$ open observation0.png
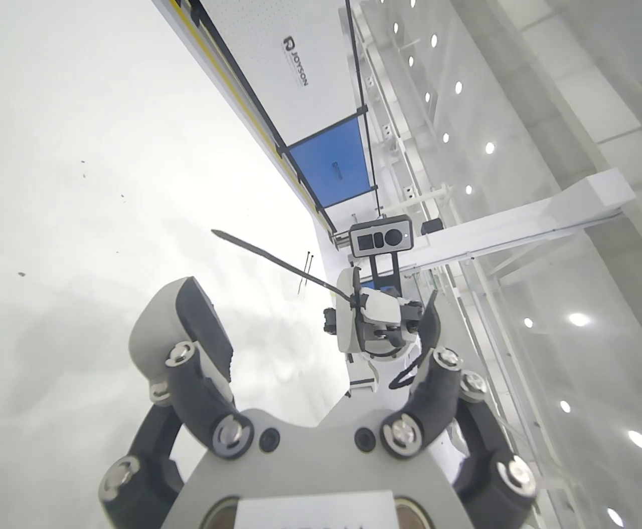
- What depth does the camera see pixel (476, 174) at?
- 14.2 ft
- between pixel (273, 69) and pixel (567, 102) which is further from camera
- Pixel (567, 102)
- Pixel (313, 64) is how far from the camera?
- 5.8 ft
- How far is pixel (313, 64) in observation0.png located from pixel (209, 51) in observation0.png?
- 2.5 ft
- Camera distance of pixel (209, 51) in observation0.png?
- 5.3 ft
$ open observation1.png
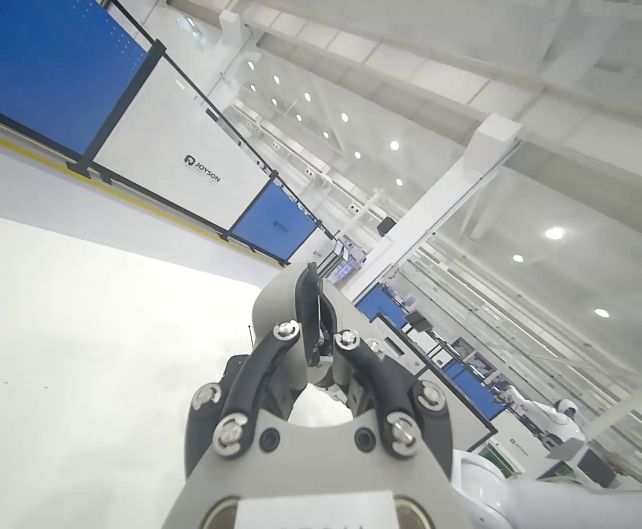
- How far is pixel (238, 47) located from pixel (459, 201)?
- 18.0 ft
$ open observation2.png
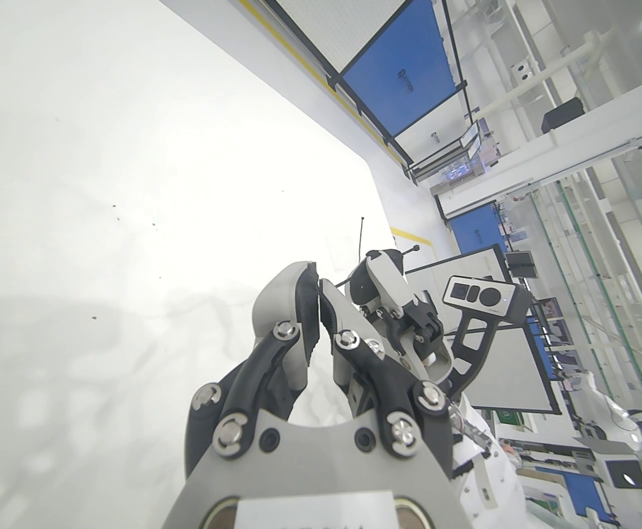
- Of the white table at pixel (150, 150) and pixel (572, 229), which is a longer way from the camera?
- Pixel (572, 229)
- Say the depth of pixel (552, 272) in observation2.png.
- 11.9 ft
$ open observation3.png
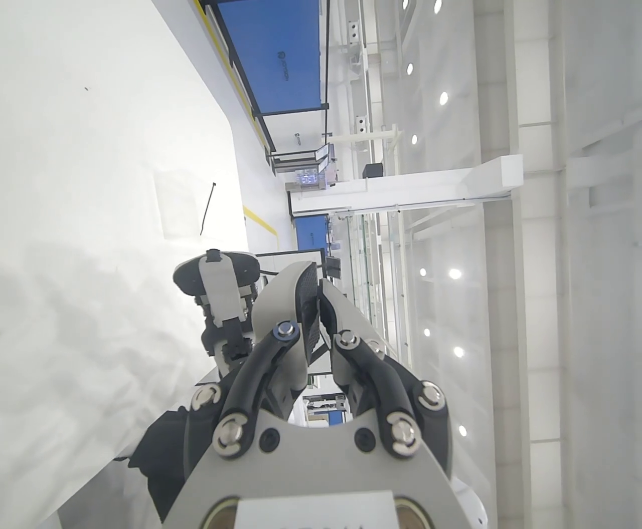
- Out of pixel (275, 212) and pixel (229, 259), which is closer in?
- Pixel (229, 259)
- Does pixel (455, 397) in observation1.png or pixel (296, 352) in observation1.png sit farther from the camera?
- Pixel (455, 397) in observation1.png
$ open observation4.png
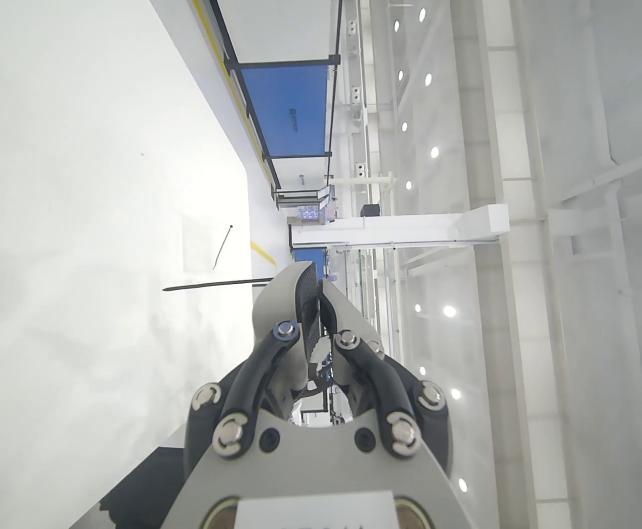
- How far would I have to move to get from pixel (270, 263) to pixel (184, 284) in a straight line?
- 8.9 ft
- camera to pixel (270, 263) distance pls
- 9.9 ft
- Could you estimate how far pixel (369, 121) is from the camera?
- 16.4 ft
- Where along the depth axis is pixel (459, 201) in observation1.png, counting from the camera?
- 12.0 ft
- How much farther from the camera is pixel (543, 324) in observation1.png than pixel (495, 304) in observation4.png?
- 2.5 ft
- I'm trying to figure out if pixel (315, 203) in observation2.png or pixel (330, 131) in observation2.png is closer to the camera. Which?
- Pixel (315, 203) in observation2.png
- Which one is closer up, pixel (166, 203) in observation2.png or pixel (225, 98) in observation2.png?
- Pixel (166, 203) in observation2.png
